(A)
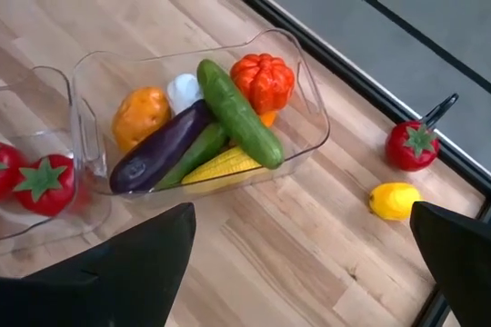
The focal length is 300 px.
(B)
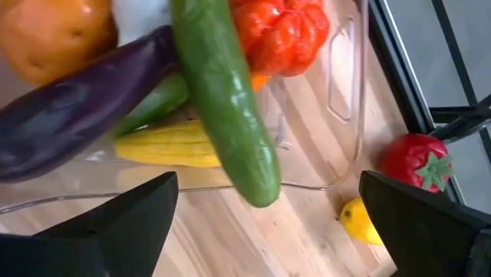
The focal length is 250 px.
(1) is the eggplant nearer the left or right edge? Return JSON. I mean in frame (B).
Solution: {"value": "left"}
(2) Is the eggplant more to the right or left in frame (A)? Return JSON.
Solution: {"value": "left"}
